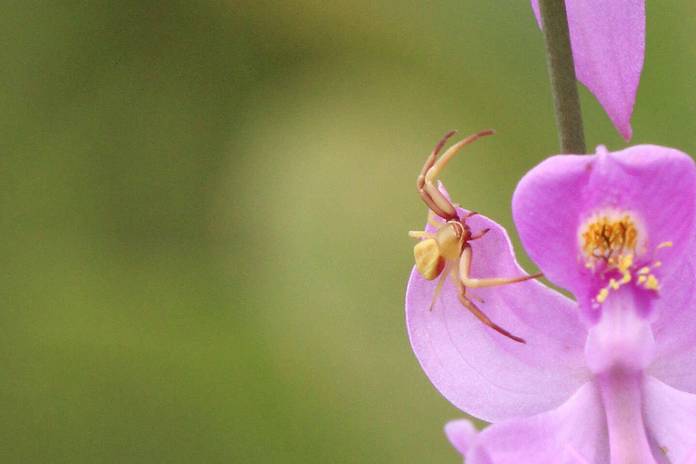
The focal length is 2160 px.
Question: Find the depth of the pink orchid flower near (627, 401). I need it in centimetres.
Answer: ~12.5 cm

